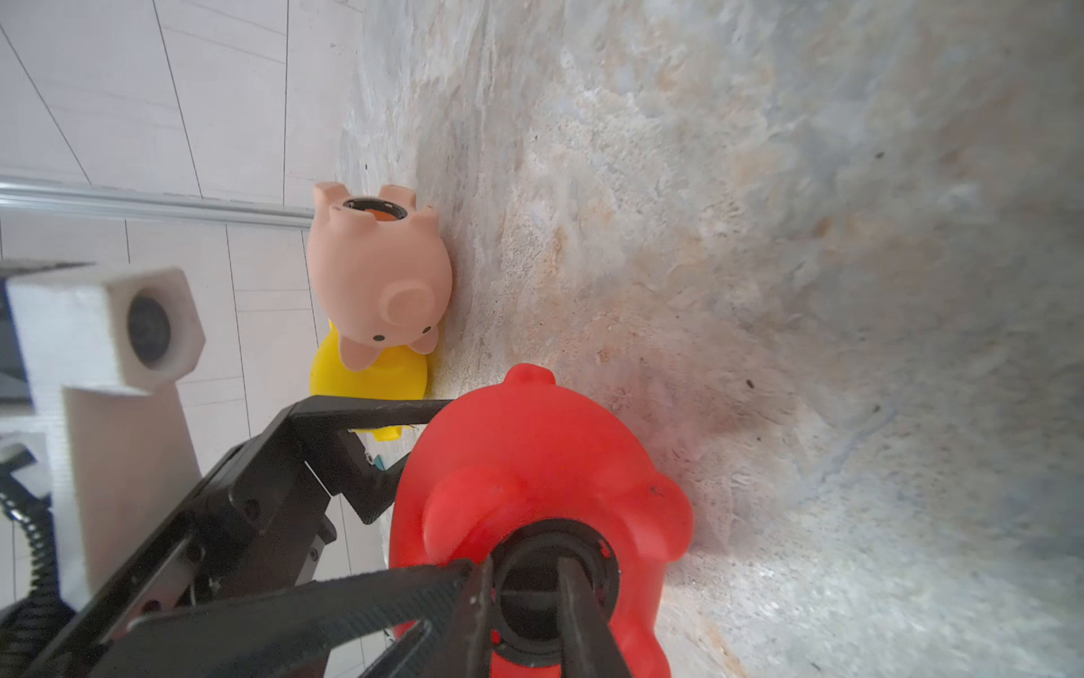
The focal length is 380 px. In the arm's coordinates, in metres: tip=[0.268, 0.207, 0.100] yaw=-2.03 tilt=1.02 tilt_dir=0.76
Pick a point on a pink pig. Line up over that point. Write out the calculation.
Pink pig: at (378, 255)
Spot straight below the gripper: (532, 574)
Gap right in the picture ~ -0.201 m
Gap up in the picture ~ 0.087 m
Picture right, in the arm's axes = (cos(yaw), sin(yaw)) = (cos(-2.03), sin(-2.03)) = (-0.443, -0.896)
Picture up, in the arm's axes = (-sin(yaw), cos(yaw)) = (0.896, -0.443)
Move = gap right * picture right + gap up * picture up = -0.201 * (-0.443, -0.896) + 0.087 * (0.896, -0.443) = (0.167, 0.142) m
Goal = tip + move = (0.268, 0.207) + (0.167, 0.142) = (0.435, 0.349) m
Length of the move = sqrt(0.167**2 + 0.142**2) = 0.219 m
Lined up before moving (within 0.02 m)? 0.219 >= 0.02, so no
